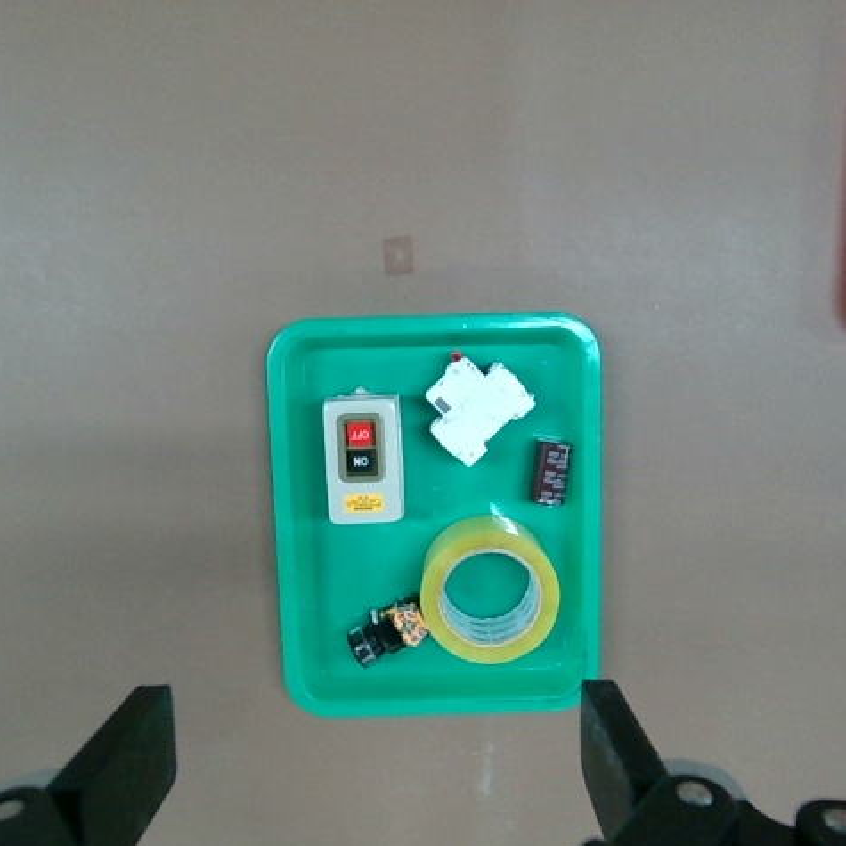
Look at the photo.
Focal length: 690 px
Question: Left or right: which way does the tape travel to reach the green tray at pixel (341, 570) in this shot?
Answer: Left

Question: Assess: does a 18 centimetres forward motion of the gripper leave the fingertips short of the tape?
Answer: Yes

